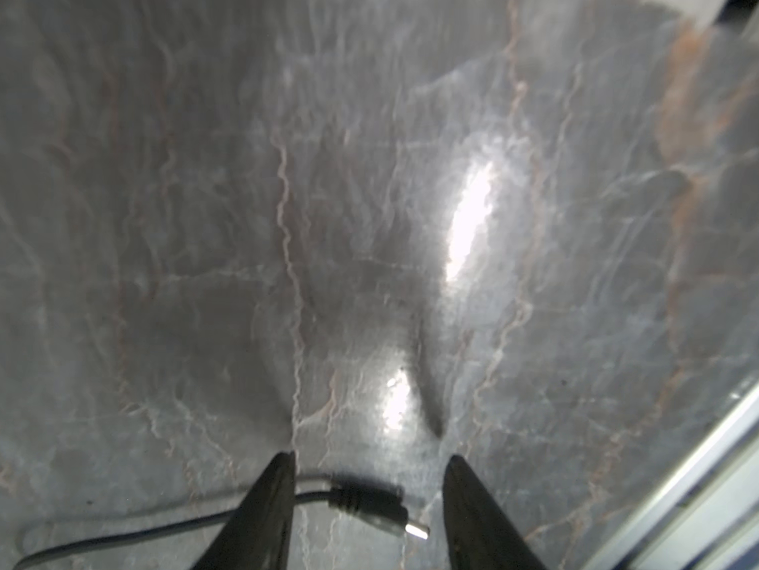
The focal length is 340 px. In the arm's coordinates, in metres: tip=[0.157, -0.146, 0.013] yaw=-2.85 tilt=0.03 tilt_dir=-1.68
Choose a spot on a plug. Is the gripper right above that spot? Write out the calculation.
Plug: at (381, 508)
Spot straight below the gripper: (366, 444)
Offset right in the picture ≈ 0.005 m
Offset up in the picture ≈ -0.025 m
Picture right, in the arm's axes = (cos(yaw), sin(yaw)) = (cos(-2.85), sin(-2.85)) = (-0.958, -0.287)
Picture up, in the arm's axes = (-sin(yaw), cos(yaw)) = (0.287, -0.958)
Move = offset right · picture right + offset up · picture up = 0.005 · (-0.958, -0.287) + (-0.025) · (0.287, -0.958) = (-0.012, 0.023) m
Goal = tip + move = (0.157, -0.146) + (-0.012, 0.023) = (0.145, -0.123) m
Distance to move = √((-0.012)² + 0.023²) = 0.026 m
Lined up (within 0.02 m)? 0.026 ≥ 0.02, so no
